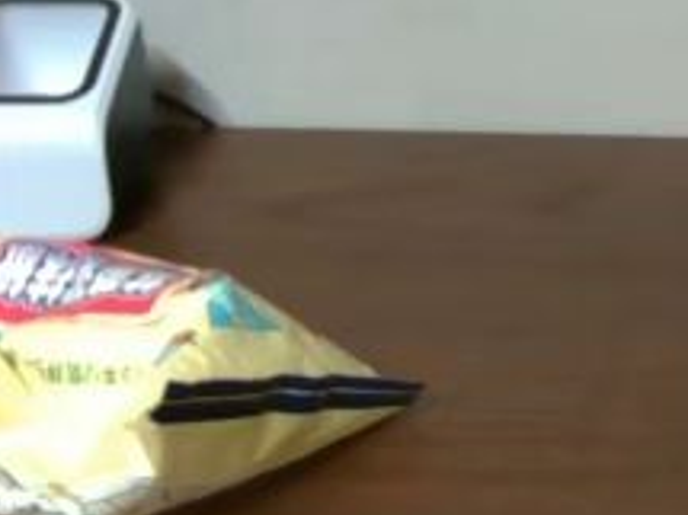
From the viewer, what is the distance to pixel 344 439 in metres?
0.382

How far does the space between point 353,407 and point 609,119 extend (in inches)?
11.96

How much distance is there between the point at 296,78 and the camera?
0.622 m

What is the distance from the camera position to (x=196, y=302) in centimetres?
34.8

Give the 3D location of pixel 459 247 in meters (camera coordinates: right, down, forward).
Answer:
(0.057, -0.005, 0.498)

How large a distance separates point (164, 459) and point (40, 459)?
0.041 meters

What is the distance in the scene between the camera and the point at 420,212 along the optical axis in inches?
21.08

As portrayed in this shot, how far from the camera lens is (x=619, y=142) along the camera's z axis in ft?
1.954

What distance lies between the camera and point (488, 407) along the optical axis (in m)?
0.388

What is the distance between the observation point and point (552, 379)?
400 millimetres

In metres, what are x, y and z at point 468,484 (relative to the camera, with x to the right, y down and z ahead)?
(0.044, 0.078, 0.354)

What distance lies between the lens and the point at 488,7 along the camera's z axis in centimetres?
57.9

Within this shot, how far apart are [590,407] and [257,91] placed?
1.063ft

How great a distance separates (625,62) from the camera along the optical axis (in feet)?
1.892

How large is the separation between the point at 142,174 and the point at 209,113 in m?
0.082

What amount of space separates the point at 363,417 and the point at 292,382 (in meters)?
0.035

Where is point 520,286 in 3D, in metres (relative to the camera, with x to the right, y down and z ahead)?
(0.080, 0.013, 0.463)
